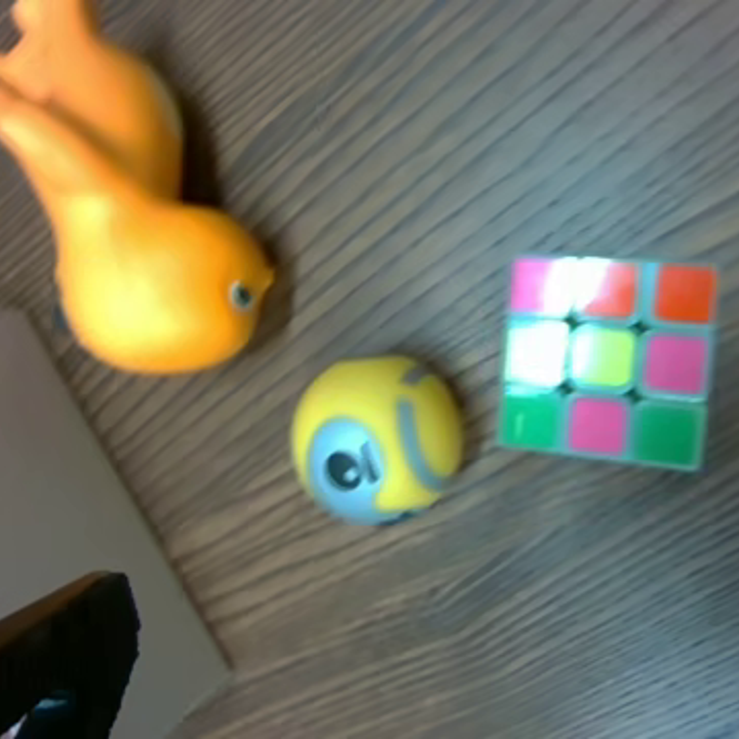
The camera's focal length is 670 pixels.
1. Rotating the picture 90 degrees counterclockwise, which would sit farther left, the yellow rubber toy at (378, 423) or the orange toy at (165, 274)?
The orange toy.
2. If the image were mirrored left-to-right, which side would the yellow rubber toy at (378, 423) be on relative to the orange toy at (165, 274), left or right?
Left.
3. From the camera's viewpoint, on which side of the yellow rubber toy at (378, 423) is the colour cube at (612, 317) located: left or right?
Right.
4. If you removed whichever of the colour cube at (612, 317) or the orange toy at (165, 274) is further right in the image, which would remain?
The orange toy.
